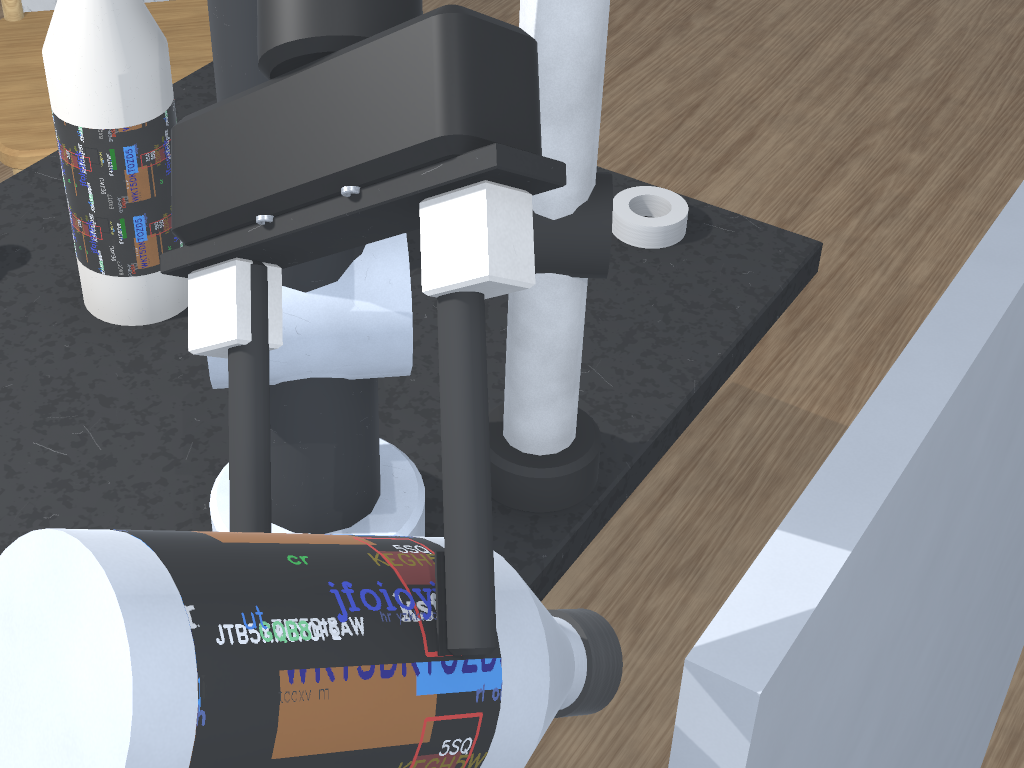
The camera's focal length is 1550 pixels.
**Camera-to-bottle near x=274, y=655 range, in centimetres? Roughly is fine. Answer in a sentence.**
Measured from the camera, the bottle near x=274, y=655 is 32 cm away.

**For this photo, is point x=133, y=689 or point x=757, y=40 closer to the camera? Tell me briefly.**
Depth-wise, of point x=133, y=689 and point x=757, y=40, the nearer is point x=133, y=689.

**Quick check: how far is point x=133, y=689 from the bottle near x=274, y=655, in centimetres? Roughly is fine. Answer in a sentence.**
Point x=133, y=689 and the bottle near x=274, y=655 sit about 3 cm from each other.

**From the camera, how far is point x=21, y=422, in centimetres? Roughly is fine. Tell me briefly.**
The range from the camera to point x=21, y=422 is 97 cm.

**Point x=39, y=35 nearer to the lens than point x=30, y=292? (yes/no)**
no

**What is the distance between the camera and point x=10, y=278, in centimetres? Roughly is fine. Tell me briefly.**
Point x=10, y=278 has a depth from the camera of 109 cm.

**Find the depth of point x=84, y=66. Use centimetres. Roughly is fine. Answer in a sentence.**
From the viewpoint of this photo, point x=84, y=66 is 93 cm away.

